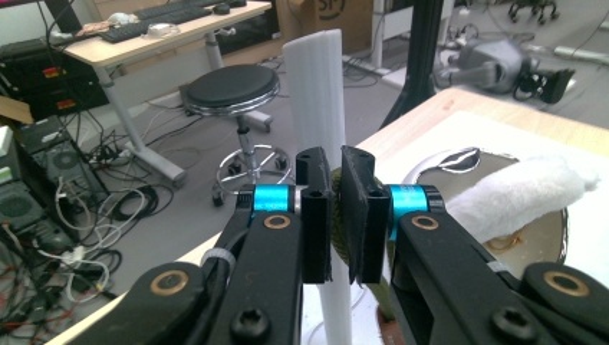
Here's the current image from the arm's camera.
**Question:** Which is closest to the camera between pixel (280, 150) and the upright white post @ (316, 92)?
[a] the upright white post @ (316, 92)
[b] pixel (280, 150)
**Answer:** [a] the upright white post @ (316, 92)

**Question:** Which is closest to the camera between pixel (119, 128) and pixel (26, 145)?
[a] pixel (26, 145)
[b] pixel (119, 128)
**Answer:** [a] pixel (26, 145)

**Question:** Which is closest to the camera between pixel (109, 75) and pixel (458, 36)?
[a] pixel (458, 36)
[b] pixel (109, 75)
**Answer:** [b] pixel (109, 75)

